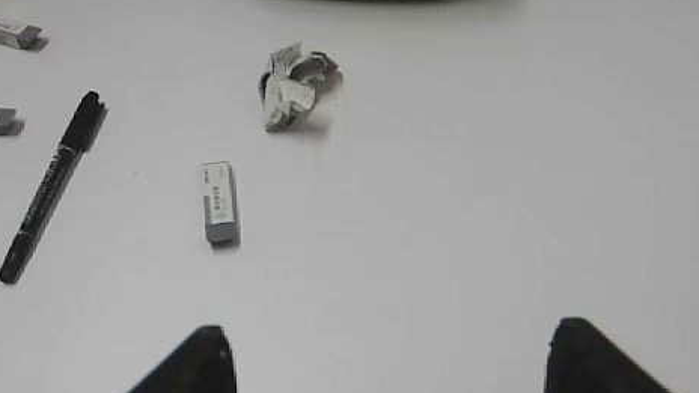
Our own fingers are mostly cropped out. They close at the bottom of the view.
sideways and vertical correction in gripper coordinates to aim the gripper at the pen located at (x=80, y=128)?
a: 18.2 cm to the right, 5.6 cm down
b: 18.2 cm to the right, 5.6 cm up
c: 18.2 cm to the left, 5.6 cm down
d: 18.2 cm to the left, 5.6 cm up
c
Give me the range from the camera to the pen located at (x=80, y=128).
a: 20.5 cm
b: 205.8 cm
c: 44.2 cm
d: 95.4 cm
c
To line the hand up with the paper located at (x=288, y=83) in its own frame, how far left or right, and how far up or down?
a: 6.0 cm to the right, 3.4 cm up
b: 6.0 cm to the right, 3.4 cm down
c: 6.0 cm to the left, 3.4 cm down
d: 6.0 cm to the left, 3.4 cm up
c
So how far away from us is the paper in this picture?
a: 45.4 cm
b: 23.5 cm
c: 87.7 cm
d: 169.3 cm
a
